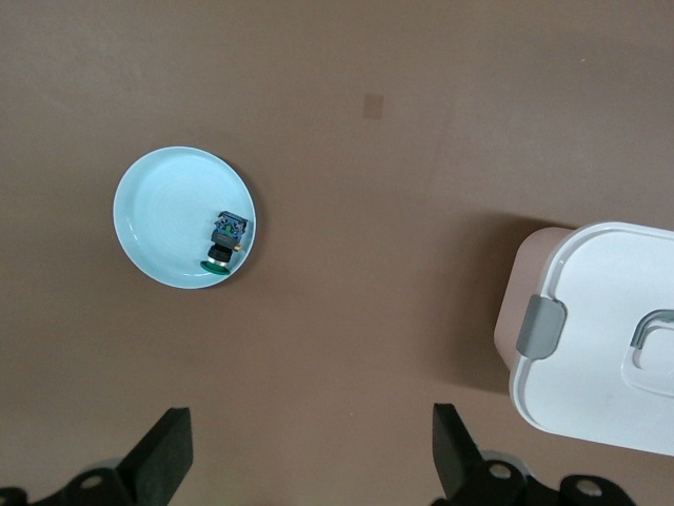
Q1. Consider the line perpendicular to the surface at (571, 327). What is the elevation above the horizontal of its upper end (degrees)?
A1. ~90 degrees

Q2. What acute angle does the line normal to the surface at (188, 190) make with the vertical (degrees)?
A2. ~1 degree

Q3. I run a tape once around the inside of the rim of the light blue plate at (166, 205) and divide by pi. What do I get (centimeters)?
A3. ~17cm

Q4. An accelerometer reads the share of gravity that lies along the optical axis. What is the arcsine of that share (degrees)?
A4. ~78 degrees

